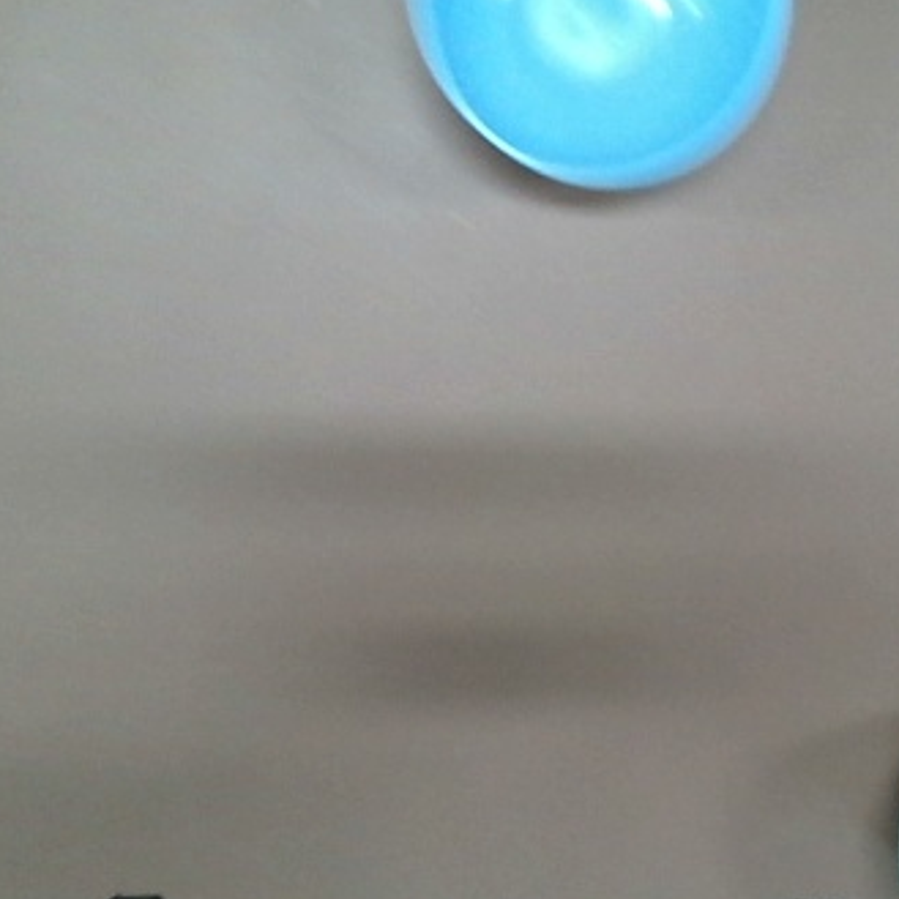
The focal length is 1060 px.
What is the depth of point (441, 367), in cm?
44.8
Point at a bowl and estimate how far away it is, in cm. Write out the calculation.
Location: (599, 1)
Edges: (411, 24), (788, 24)
Apparent size = 788 - 411 = 377 px
Real size ~ 13.9 cm
Depth = focal length * real size / apparent size = 1060 * 13.9 / 377 = 39.1 cm
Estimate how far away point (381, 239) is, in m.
0.433
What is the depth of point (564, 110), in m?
0.425
